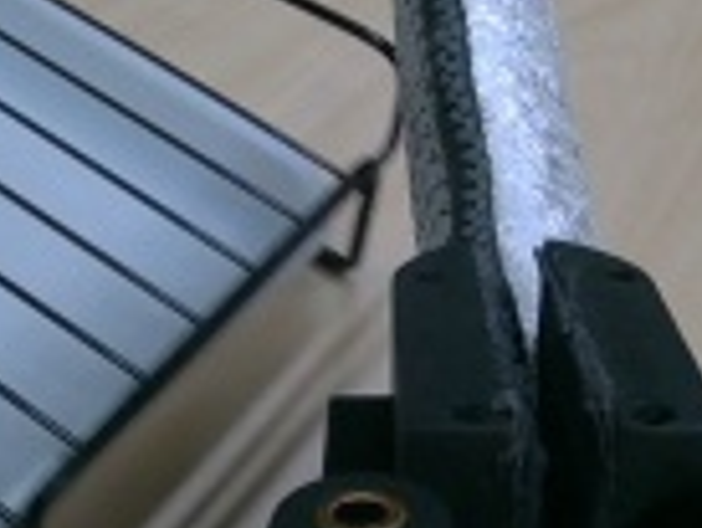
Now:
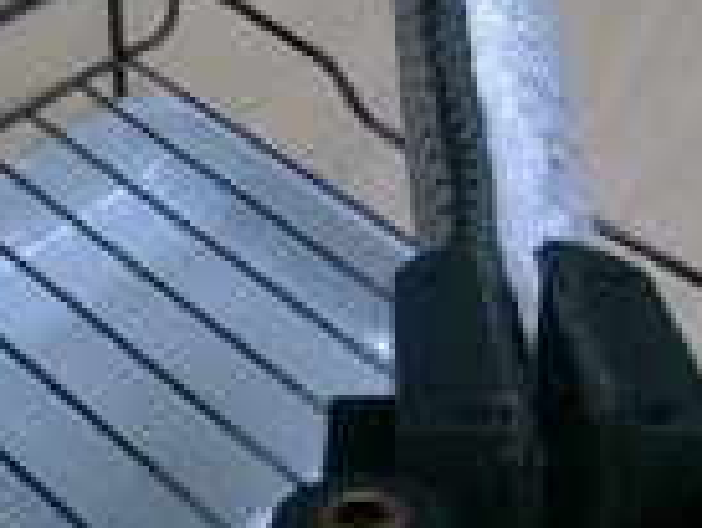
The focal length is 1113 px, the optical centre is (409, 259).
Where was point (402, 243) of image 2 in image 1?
[82, 23]
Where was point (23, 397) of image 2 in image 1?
out of view
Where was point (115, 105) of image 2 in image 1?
out of view
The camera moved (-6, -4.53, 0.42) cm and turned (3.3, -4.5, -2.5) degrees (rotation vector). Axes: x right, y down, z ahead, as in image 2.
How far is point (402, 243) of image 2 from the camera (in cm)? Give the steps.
Match in image 1: (82, 23)
Lens distortion: small
Without the rotation = (82, 23) rotated by (-3.3, 4.5, 2.5) degrees = (187, 81)
Disparity in x = 187 − 402 = -215 px
Pixels from centre = 187 − 409 = -222 px
Depth = (focal length × move right − pixels from centre × move ahead) / disparity = (1113 × (-6) − (-222) × 0.42) / (-215) = (-6678 − (-93.24)) / (-215) = -6584.76 / (-215) = 30.6 cm
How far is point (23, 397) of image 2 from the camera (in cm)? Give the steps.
Match in image 1: out of view, so can't triangulate
Depth ≈ 26.8 cm
